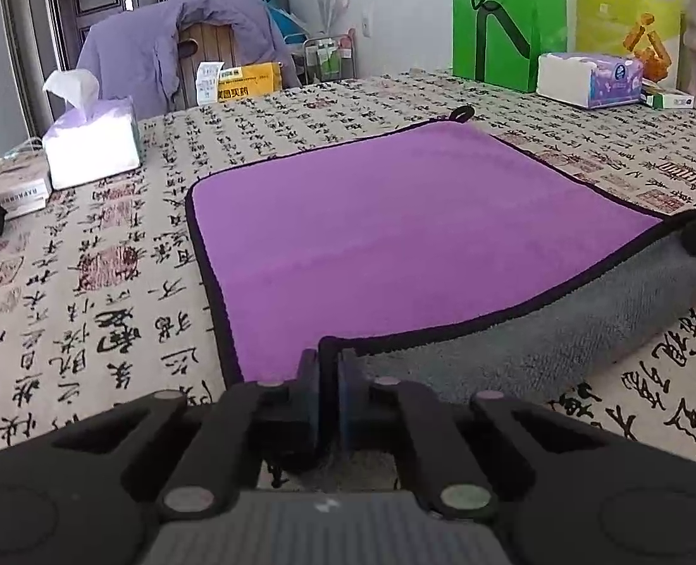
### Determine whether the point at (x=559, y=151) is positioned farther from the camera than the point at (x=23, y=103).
nope

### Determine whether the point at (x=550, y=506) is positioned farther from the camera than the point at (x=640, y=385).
nope

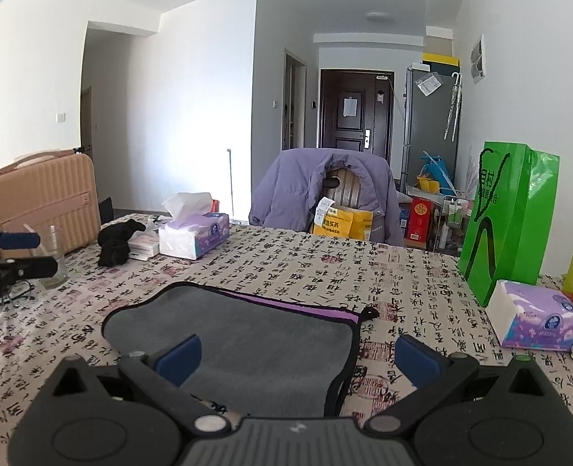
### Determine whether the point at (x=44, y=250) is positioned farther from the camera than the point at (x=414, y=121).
nope

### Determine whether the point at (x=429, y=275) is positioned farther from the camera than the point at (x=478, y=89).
nope

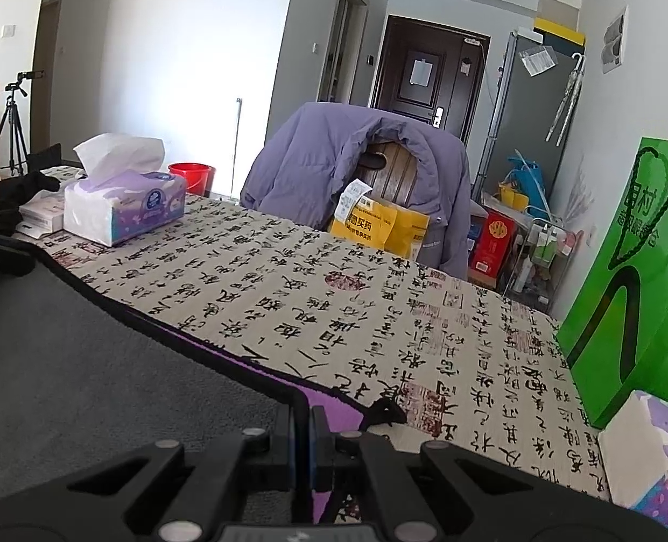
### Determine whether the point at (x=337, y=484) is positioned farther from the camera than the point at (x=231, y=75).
nope

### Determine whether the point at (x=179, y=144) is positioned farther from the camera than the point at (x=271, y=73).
yep

